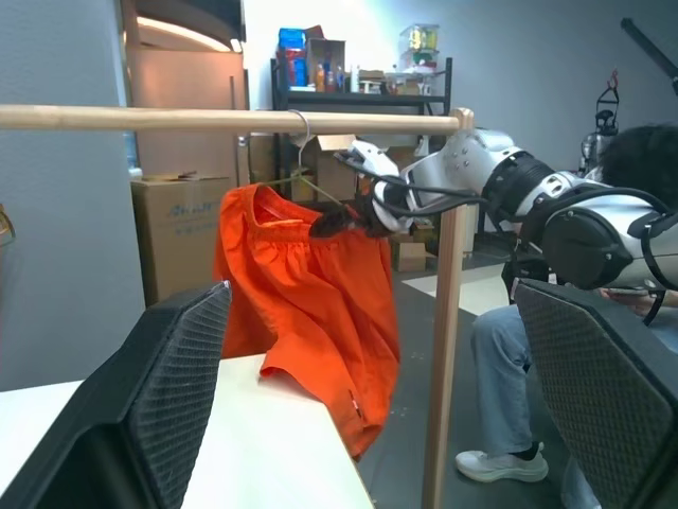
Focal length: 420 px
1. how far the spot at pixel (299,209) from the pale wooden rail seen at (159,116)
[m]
0.204
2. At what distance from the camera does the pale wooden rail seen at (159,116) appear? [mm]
462
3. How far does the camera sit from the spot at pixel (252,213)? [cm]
56.4
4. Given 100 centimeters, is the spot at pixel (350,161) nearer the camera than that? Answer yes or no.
Yes
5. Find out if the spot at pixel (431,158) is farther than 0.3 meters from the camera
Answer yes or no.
Yes
